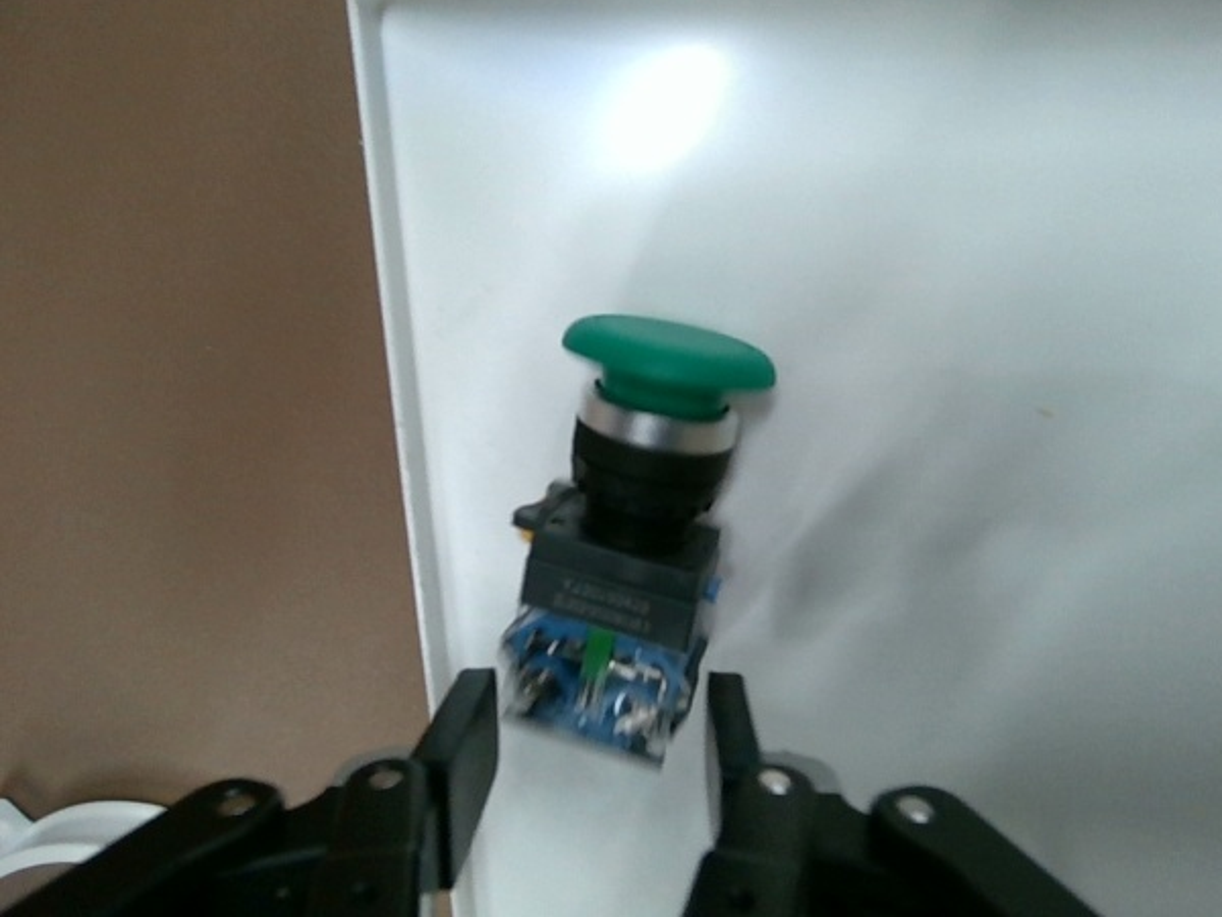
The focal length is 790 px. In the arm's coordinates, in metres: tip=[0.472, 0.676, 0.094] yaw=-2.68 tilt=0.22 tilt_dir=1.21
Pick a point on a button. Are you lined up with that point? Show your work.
Button: at (648, 492)
Where the gripper would land: (604, 718)
Offset right in the image ≈ 0.010 m
Offset up in the image ≈ 0.052 m
Image right, in the arm's axes = (cos(yaw), sin(yaw)) = (cos(-2.68), sin(-2.68)) = (-0.895, -0.445)
Image up, in the arm's axes = (-sin(yaw), cos(yaw)) = (0.445, -0.895)
Move = offset right * image right + offset up * image up = 0.010 * (-0.895, -0.445) + 0.052 * (0.445, -0.895) = (0.014, -0.051) m
Goal = tip + move = (0.472, 0.676) + (0.014, -0.051) = (0.486, 0.625) m
Distance to move = sqrt(0.014^2 + (-0.051)^2) = 0.053 m
Lined up (within 0.02 m)? 0.053 >= 0.02, so no
